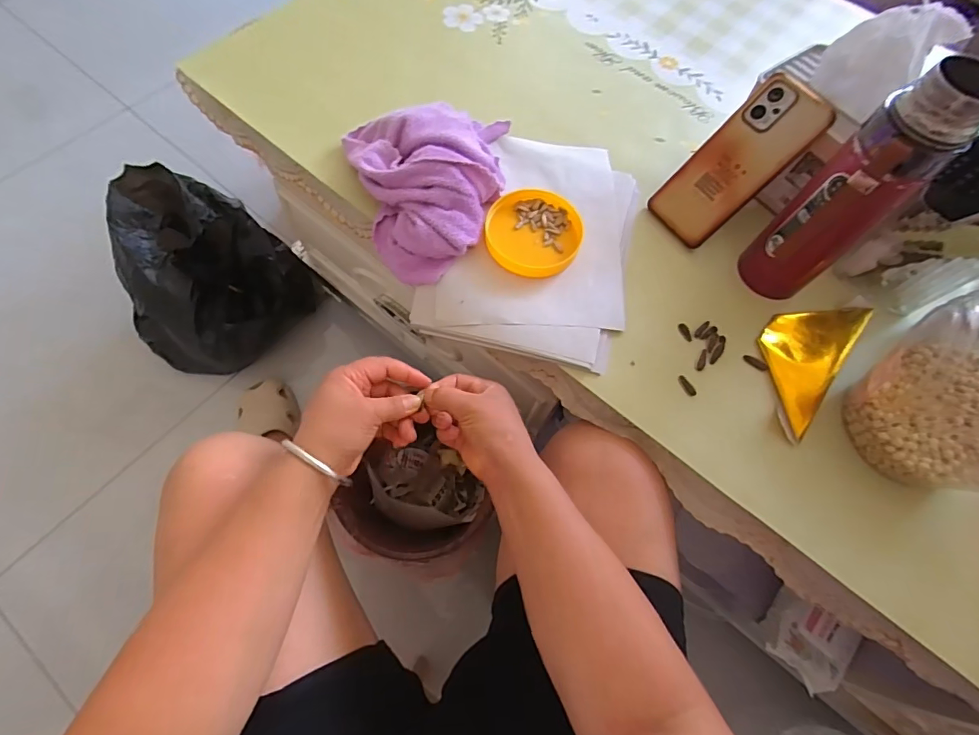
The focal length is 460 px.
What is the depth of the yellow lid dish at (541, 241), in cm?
47.5
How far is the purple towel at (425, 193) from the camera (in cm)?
48.0
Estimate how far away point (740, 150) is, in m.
0.466
